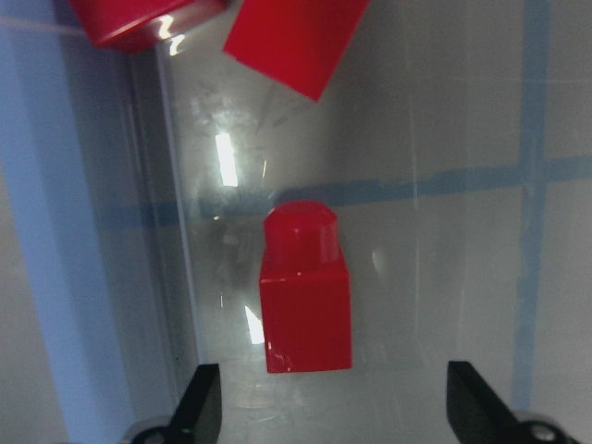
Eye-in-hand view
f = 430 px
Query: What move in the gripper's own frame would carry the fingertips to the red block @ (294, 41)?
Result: Looks like 1.3 centimetres to the left, 11.3 centimetres up and 2.6 centimetres back.
